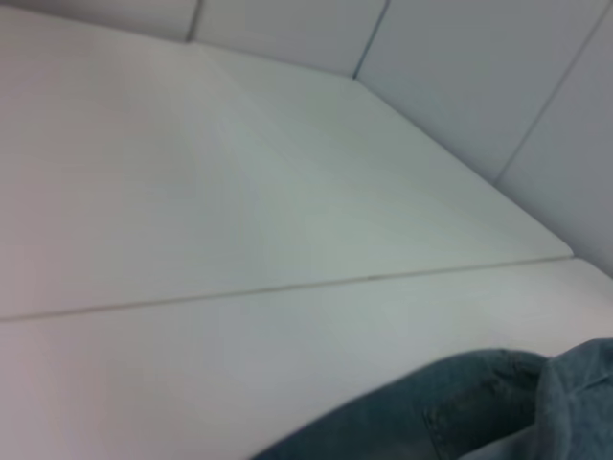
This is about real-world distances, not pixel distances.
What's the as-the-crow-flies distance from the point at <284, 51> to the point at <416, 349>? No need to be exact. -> 75 cm
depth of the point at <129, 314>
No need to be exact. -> 40 cm
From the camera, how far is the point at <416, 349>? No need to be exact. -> 51 cm
